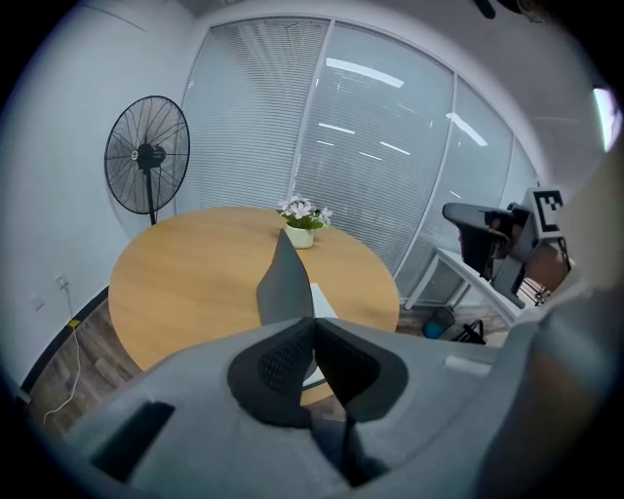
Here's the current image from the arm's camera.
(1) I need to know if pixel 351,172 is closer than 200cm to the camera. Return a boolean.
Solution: True
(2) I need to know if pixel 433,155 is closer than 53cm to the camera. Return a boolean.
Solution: False
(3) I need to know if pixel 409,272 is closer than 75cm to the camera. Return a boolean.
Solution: False
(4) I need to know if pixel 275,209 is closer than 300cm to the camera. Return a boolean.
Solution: True
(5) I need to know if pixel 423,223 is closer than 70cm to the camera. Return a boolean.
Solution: False
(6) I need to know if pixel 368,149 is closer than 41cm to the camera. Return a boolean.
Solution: False
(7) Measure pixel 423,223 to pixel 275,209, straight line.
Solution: I get 119.7cm.
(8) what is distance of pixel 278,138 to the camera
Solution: About 82.4cm.
